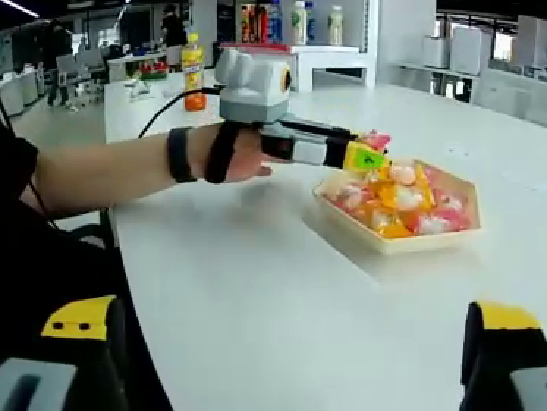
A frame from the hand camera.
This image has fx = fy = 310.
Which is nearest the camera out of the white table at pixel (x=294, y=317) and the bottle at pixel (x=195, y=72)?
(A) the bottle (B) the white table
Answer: B
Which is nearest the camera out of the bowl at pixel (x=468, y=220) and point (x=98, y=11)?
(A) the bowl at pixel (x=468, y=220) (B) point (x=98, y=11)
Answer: A
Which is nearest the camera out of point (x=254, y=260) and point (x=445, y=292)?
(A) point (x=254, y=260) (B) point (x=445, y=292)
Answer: B
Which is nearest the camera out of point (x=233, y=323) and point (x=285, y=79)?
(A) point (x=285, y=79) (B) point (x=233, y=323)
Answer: B
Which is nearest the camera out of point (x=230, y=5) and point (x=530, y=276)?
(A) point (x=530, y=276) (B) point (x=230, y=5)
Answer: A
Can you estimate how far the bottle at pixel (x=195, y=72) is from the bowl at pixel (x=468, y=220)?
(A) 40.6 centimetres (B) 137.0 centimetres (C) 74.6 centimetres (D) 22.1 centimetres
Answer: C
